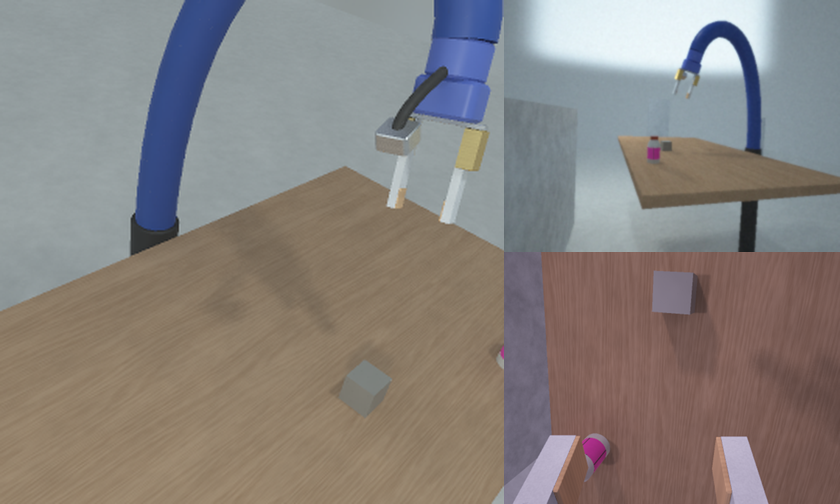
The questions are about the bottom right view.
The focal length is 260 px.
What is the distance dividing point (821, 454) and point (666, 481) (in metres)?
0.243

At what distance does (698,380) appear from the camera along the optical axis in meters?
0.387

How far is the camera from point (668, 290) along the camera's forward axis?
31.4 centimetres

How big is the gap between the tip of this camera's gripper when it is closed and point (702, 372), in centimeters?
27.2

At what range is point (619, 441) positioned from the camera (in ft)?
1.459

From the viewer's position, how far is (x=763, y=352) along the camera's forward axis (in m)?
0.358

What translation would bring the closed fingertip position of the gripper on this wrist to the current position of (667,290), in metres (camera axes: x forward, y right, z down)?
(0.195, 0.005, -0.138)

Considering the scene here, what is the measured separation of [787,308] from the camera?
0.337 m

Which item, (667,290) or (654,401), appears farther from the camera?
(654,401)

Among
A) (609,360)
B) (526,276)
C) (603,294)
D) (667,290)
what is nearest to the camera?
(667,290)

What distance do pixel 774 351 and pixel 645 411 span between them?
211mm

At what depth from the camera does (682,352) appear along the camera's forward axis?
38.0cm

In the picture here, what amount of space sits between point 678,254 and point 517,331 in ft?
2.010

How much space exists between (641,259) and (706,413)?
23.6cm

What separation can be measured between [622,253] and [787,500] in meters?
0.441

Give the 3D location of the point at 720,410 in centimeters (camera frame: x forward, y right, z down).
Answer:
(39.4, 7.2, 4.9)

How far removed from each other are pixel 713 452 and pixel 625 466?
156mm

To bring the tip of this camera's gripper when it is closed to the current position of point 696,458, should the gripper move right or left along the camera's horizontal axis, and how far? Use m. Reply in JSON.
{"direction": "right", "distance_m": 0.050}

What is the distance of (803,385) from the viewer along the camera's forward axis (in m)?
0.360

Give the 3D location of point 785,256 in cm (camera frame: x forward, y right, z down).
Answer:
(32.1, 13.7, -14.7)

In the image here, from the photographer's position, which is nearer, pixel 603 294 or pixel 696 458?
pixel 603 294

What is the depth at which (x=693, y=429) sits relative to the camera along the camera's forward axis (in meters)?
0.411

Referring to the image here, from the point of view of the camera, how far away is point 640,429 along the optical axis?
430 mm

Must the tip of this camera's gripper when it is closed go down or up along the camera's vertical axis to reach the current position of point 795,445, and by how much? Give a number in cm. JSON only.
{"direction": "down", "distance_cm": 6.4}

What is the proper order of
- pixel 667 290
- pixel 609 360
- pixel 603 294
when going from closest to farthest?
pixel 667 290 < pixel 603 294 < pixel 609 360

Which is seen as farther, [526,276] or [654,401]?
[526,276]

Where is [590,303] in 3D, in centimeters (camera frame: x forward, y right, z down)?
(38.7, -11.9, -11.0)
